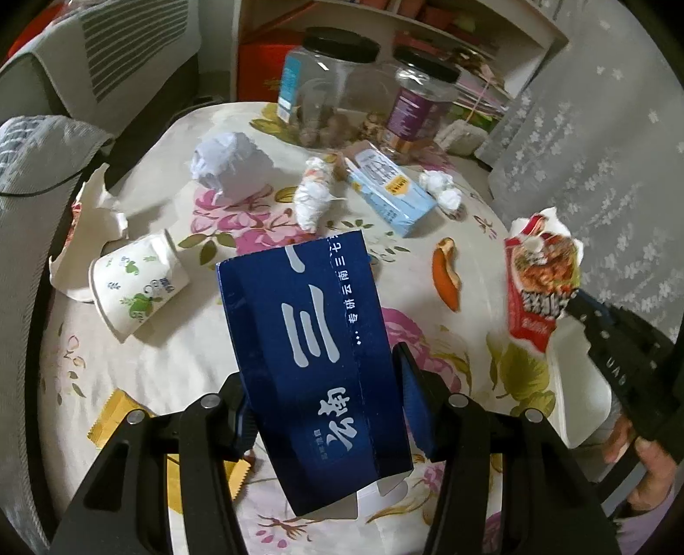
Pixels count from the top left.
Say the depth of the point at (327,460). About 0.083 metres.
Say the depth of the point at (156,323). About 0.193 metres.
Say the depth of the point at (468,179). About 0.878 metres.
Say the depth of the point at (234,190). About 0.238 metres.
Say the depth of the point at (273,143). About 0.323 metres.
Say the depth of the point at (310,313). About 0.090 metres.
